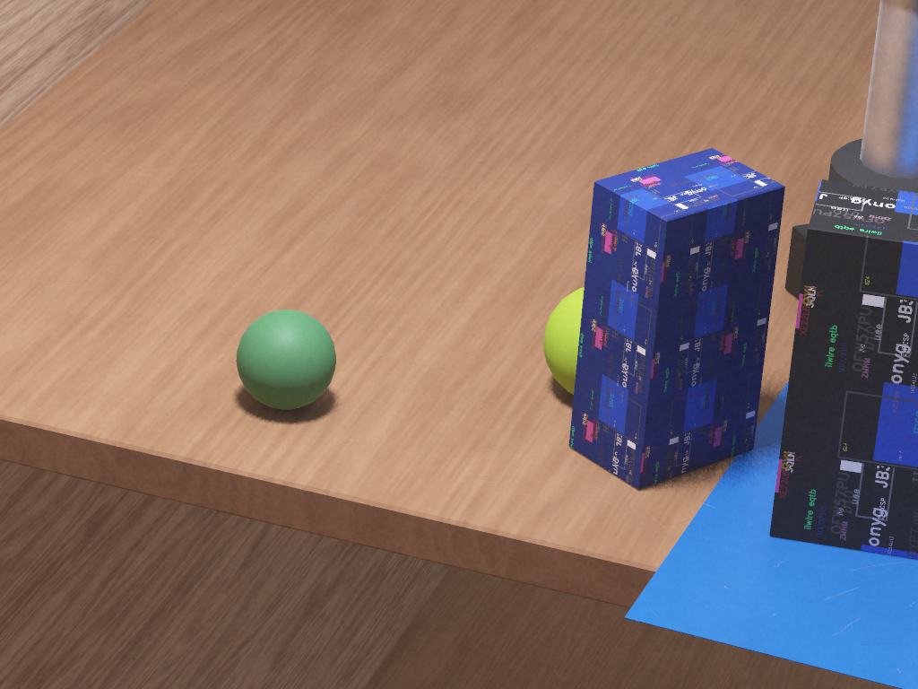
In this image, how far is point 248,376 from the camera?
216.6 cm

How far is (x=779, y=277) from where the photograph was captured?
2.396 metres

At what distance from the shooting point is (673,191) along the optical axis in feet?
6.862

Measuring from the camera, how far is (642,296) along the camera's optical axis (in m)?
2.089

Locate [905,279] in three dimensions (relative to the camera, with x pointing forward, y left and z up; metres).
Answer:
(2.013, -0.238, 0.035)

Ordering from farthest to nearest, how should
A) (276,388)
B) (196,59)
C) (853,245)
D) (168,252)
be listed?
(196,59) > (168,252) > (276,388) > (853,245)

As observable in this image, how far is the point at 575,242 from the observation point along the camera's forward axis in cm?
242.1

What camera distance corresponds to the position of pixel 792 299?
2.370 m

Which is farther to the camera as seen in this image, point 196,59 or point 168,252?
point 196,59

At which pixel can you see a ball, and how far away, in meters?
(286, 359), 2.155 meters

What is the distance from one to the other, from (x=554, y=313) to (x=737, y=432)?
0.432 feet

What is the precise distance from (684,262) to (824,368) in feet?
0.329

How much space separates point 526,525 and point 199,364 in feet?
0.834

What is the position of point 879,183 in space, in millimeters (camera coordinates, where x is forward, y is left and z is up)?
(2451, -273, 104)

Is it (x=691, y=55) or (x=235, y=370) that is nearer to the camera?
(x=235, y=370)

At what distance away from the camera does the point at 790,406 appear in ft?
6.754

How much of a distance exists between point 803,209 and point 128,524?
68.2 centimetres

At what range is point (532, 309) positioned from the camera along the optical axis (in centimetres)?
233.1
